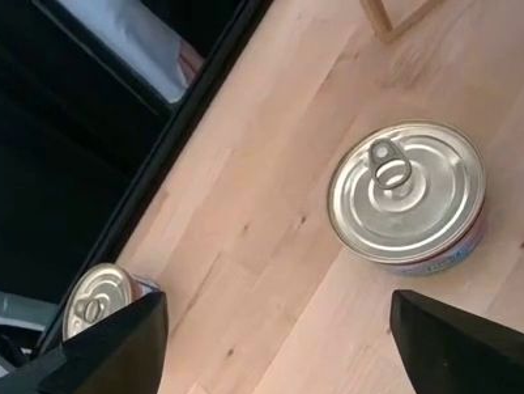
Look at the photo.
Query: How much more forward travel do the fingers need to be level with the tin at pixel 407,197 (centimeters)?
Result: 13.4 centimeters.
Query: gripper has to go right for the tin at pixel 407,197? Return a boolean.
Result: True
